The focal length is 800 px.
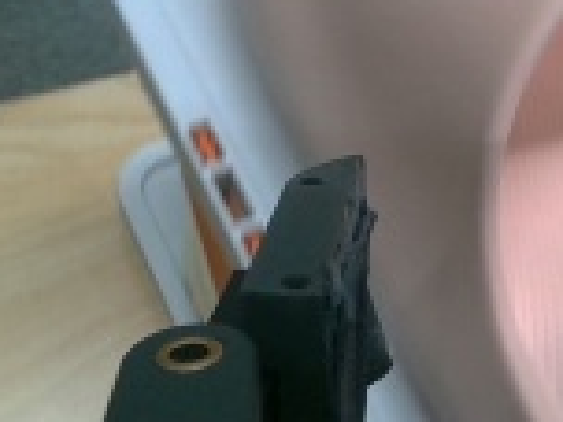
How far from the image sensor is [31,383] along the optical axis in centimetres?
31.9

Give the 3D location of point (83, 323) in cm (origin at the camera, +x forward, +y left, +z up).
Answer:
(33.0, 7.6, -4.4)

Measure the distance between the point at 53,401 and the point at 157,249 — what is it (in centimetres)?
6.8

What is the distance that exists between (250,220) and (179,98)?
0.109 ft

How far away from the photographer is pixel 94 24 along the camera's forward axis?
116.2 cm

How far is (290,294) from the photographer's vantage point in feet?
0.26

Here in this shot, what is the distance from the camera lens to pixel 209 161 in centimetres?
17.8

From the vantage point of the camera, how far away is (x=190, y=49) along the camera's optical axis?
0.624 feet

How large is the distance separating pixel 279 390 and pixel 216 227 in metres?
0.10

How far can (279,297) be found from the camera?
0.258ft

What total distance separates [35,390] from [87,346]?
0.079 feet

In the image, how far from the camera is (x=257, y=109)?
185mm

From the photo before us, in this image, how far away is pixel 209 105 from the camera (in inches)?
7.24

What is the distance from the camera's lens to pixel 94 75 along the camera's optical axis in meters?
1.12

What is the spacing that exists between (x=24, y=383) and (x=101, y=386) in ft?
0.09

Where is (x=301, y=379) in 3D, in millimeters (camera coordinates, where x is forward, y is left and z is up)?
(79, -2, -17)

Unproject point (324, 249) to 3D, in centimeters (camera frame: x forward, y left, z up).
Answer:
(8.6, -0.5, -0.4)
